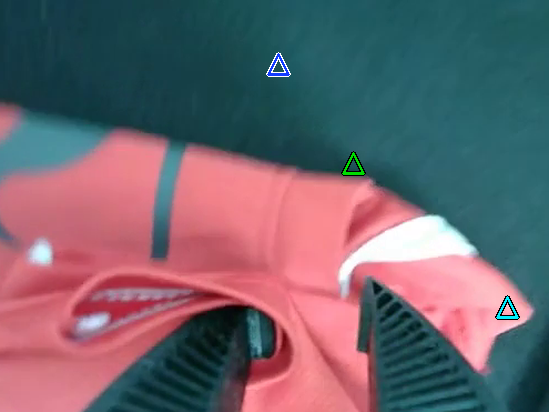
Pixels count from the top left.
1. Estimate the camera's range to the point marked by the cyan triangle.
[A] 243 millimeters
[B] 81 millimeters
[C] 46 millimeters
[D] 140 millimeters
D
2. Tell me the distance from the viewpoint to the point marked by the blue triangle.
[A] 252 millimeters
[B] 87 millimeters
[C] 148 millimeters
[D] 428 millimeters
C
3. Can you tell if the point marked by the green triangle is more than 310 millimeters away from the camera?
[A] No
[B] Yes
A
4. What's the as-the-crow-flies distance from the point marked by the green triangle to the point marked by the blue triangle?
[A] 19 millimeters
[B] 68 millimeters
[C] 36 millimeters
C
